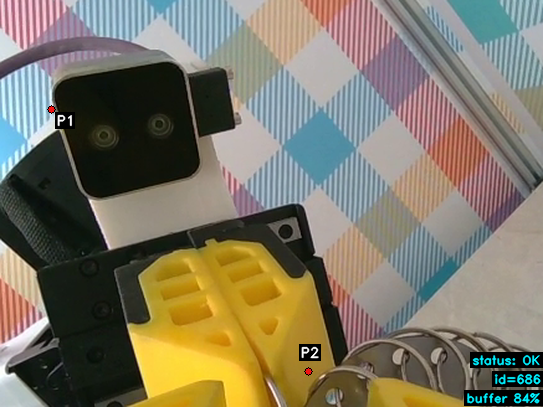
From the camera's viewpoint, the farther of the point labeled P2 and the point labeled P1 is the point labeled P1.
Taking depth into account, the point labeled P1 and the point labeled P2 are 69.6 centimetres apart.
